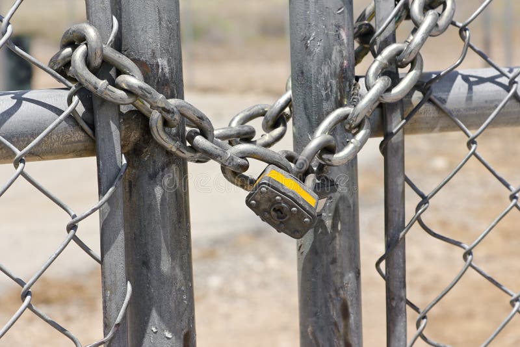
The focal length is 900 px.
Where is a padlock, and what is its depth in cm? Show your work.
Pixel: (283, 202)
Endpoints: (257, 179), (312, 227)
Span in pixels = sqrt((312 - 257)^2 + (227 - 179)^2) = 73 px
True span: about 4.8 cm
Distance from the camera = focal length * true span / span in pixels = 900 * 4.8 / 73 = 59.2 cm
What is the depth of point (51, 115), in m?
0.558
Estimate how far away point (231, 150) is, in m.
0.576
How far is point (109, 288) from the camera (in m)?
0.578
